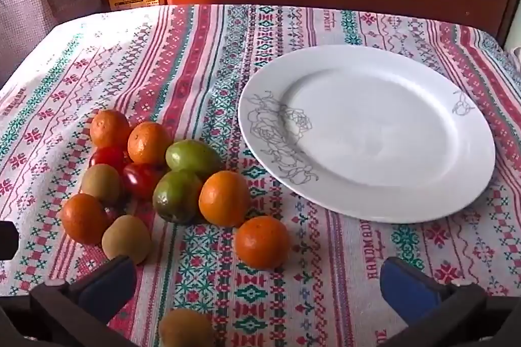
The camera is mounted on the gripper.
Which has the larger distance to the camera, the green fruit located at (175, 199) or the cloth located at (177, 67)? The cloth.
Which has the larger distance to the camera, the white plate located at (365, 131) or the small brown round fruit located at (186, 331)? The white plate.
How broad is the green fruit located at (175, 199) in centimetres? 2.7 centimeters.
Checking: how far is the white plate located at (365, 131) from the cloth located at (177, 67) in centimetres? 18.5 centimeters.
